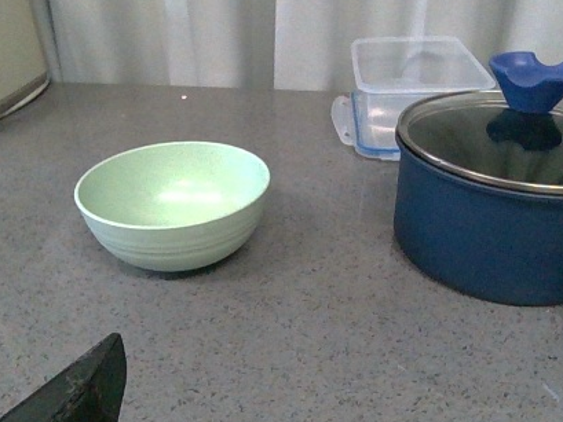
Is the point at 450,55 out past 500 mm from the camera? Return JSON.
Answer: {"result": true}
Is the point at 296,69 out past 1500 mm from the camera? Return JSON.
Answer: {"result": false}
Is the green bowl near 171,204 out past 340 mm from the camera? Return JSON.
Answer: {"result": true}
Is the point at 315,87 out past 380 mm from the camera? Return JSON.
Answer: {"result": true}
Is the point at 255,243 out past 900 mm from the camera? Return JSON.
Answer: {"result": false}
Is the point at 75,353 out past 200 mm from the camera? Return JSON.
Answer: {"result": true}
